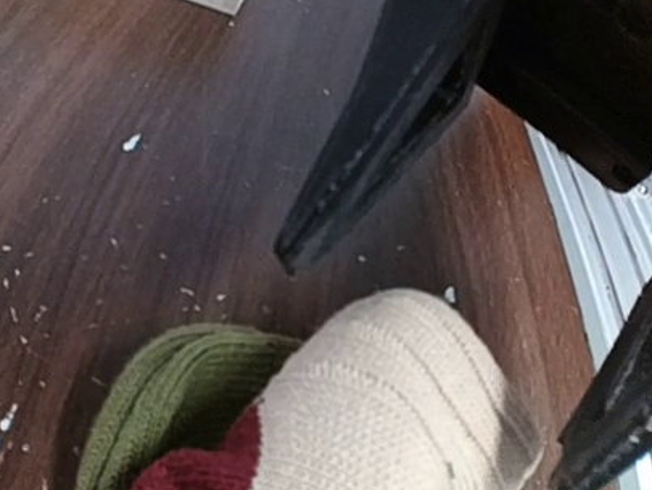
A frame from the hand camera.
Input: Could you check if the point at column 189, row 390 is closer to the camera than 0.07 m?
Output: Nope
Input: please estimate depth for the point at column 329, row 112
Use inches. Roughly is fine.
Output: It's roughly 7 in from the lens.
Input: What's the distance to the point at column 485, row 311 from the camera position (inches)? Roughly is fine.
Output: Somewhere near 6 in.
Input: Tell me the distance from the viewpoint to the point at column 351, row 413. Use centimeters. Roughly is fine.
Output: I'd say 7 cm.
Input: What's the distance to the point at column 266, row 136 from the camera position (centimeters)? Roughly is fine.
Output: About 17 cm from the camera.
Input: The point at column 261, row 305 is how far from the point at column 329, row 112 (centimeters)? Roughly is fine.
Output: Straight line: 9 cm.
